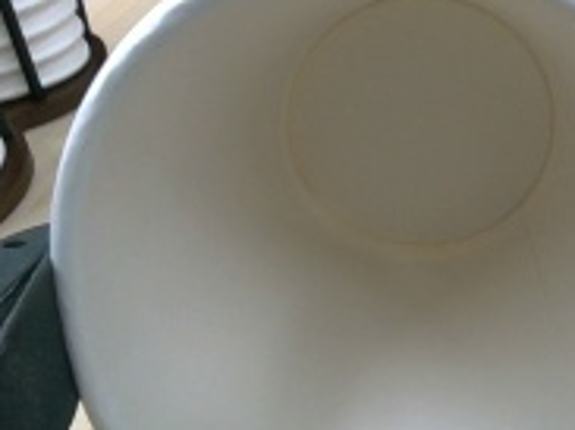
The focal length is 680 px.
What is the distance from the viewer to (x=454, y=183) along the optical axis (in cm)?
12.4

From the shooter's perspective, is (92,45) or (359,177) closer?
(359,177)

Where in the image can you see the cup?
[410,252]

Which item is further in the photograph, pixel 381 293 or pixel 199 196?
pixel 381 293

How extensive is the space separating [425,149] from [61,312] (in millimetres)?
68

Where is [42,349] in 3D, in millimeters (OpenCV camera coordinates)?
(-27, 15, 78)

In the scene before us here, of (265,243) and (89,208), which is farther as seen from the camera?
(265,243)

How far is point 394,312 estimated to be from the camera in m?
0.117

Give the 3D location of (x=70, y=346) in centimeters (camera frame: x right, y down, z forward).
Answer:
(-2.5, 1.5, 8.1)

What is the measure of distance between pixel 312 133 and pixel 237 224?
1.13 inches

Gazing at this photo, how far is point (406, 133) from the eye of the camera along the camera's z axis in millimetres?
118

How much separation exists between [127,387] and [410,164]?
0.215ft

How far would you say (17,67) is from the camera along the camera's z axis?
1.134 ft

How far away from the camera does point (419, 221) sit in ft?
0.435

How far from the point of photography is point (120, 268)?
0.273 feet

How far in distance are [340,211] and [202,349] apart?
48mm

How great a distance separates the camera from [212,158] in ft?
0.308

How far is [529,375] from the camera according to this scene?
0.091m
